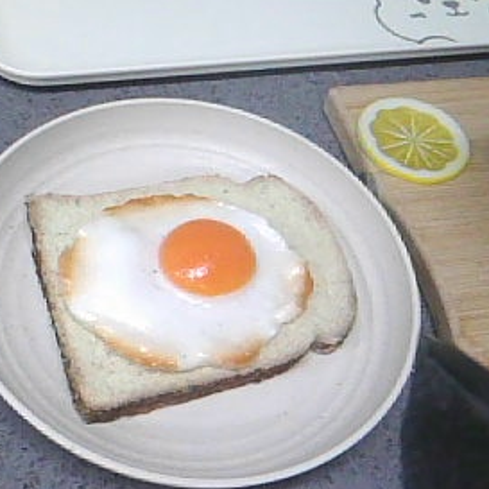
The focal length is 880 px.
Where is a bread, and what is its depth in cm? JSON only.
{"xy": [111, 389], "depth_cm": 33.6}
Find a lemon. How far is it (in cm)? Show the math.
Position in the image: (411, 138)
Opposite edges: (358, 119), (469, 160)
Apparent span = sqrt((469 - 358)^2 + (160 - 119)^2) = 118 px
Actual span: about 6.1 cm
Depth = focal length * actual span / apparent span = 880 * 6.1 / 118 = 45.5 cm
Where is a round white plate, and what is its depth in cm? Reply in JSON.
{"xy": [271, 430], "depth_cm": 35.1}
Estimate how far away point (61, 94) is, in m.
0.465
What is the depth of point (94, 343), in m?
0.347
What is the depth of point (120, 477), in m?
0.334
